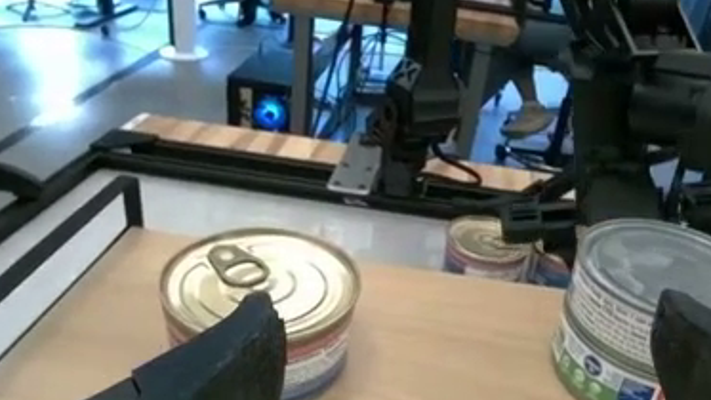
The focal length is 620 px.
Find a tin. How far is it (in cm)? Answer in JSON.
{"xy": [243, 261], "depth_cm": 28.8}
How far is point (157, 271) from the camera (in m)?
0.34
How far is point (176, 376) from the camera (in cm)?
7.4
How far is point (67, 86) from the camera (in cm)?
335.1
